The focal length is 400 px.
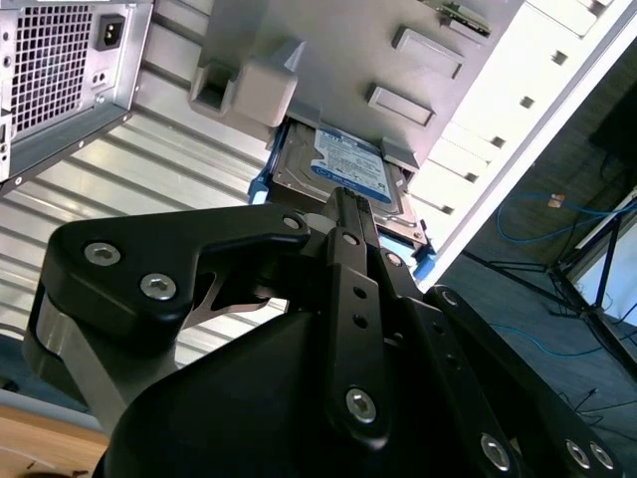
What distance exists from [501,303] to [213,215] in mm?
1637

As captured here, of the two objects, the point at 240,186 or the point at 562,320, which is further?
the point at 562,320

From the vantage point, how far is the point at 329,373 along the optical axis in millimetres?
67

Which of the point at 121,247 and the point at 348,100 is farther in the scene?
the point at 348,100

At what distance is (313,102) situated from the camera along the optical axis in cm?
34.1

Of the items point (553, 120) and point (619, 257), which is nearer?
point (553, 120)

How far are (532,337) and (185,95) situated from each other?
1711mm

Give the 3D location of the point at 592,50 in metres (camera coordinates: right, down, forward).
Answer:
(0.225, -0.153, 0.319)

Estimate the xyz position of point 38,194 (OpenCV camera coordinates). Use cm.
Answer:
(-29.3, -4.4, 40.9)

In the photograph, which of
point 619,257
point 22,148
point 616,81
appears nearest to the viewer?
point 22,148

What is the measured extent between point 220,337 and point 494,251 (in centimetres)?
118.9

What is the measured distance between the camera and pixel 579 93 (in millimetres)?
336

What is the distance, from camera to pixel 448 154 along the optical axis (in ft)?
1.21

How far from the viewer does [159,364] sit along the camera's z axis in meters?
0.07

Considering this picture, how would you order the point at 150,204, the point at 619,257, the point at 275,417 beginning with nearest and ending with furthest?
the point at 275,417
the point at 150,204
the point at 619,257

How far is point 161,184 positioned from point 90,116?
0.337 feet

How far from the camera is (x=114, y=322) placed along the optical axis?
0.07 metres

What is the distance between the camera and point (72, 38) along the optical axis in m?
0.25

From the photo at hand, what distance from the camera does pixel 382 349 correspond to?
0.08m

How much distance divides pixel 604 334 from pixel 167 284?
1263 mm

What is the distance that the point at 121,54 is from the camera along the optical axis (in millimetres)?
319

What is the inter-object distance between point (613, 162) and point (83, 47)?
4.757ft

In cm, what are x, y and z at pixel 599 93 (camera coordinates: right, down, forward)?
(80.5, -41.0, 111.2)
